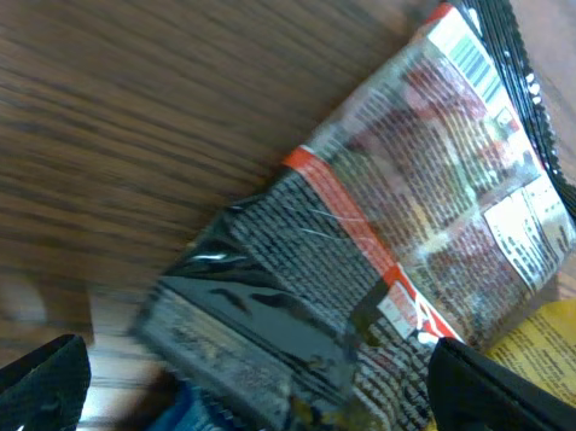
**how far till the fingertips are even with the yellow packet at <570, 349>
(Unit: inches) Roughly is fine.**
1 in forward.

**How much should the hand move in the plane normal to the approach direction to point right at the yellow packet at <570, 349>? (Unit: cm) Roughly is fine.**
Move the gripper 10 cm to the right and 2 cm down.

